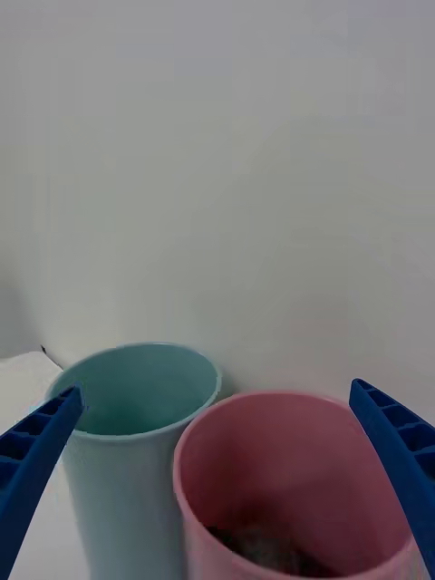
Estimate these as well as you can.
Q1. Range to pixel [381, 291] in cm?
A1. The camera is 26.0 centimeters from pixel [381, 291].

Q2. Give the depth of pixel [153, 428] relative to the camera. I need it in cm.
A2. About 43.1 centimeters.

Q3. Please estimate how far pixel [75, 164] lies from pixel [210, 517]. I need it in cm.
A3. Roughly 50.5 centimeters.

